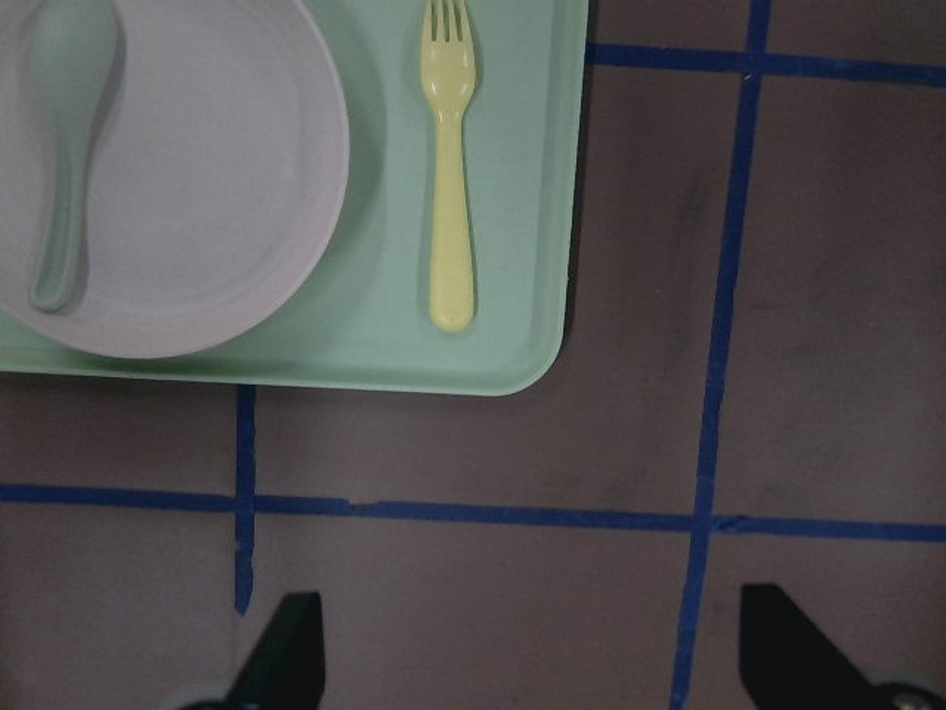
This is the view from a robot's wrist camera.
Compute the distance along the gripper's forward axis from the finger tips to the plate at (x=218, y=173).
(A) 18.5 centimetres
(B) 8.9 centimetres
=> (A)
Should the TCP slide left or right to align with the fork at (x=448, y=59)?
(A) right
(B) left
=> (B)
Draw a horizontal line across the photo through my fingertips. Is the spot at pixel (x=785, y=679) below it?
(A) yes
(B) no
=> (A)
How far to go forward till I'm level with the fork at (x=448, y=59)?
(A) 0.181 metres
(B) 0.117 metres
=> (A)
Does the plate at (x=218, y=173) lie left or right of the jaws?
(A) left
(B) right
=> (A)
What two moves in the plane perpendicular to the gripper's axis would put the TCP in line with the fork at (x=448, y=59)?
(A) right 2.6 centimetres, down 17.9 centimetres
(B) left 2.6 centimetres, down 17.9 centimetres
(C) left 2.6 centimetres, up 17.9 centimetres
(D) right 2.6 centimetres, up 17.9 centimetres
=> (C)
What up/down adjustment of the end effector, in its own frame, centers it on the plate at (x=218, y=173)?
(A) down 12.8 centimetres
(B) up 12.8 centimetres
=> (B)
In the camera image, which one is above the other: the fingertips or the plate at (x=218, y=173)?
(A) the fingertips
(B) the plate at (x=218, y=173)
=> (B)
